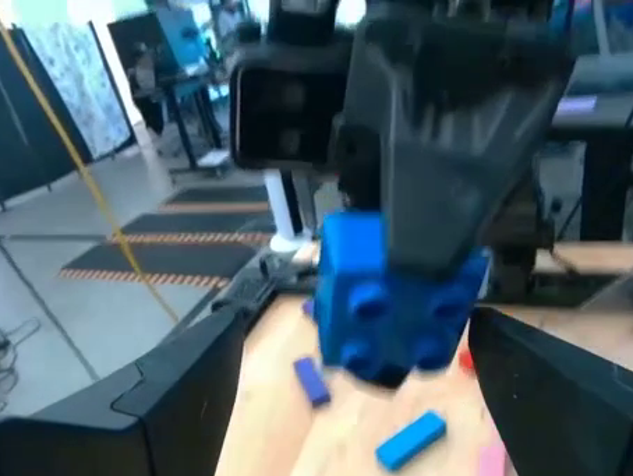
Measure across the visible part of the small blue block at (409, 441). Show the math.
Physical span ≈ 7.6 cm
Endpoints: (382, 462), (441, 418)
Span in pixels = sqrt((441 - 382)^2 + (462 - 418)^2) = 74 px
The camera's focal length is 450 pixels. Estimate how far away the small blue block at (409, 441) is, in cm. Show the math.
Depth = focal length * physical span / span in pixels = 450 * 7.6 / 74 = 46.2 cm
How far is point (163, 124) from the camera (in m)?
4.914
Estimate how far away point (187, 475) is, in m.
0.074
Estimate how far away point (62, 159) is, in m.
4.235
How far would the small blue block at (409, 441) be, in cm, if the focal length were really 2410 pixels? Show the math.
Depth = focal length * physical span / span in pixels = 2410 * 7.6 / 74 = 247.5 cm
